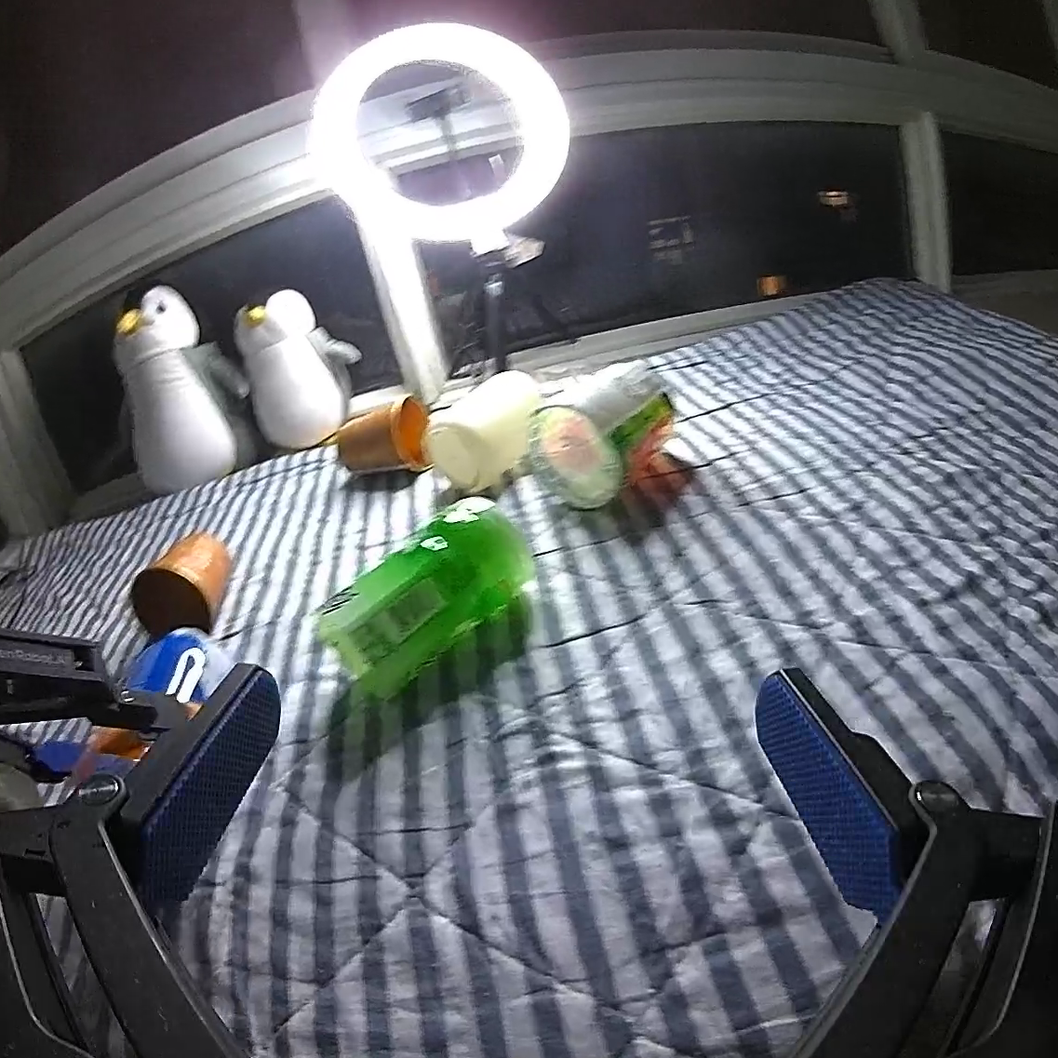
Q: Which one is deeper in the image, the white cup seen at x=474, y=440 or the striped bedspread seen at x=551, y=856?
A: It would be the white cup.
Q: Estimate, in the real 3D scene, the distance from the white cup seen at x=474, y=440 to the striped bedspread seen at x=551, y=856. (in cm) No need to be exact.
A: Around 33 cm.
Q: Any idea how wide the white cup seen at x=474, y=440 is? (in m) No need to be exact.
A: roughly 0.08 m
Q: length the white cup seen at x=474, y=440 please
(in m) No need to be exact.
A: It comes to about 0.11 m.
